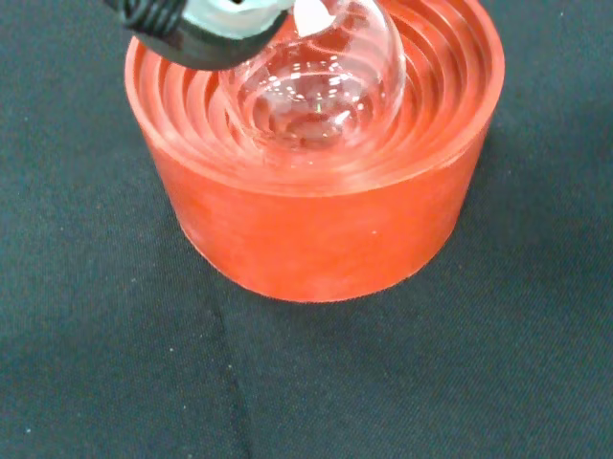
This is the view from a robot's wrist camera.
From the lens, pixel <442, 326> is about 16.0cm away.
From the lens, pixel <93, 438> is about 14.5cm away.
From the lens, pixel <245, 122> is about 15.1cm away.
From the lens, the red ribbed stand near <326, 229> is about 13.5cm away.
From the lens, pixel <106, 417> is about 14.8cm away.
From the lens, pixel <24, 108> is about 21.0cm away.
